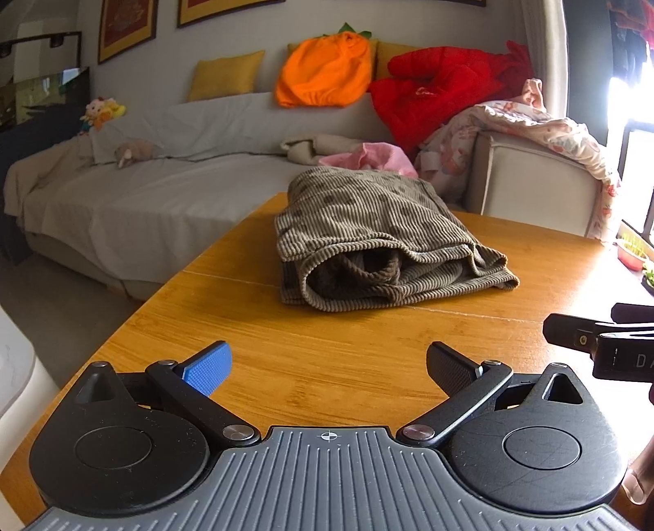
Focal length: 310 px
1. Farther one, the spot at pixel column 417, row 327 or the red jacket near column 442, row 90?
red jacket near column 442, row 90
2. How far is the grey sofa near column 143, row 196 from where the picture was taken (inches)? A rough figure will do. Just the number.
31
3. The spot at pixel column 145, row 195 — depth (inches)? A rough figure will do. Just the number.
31
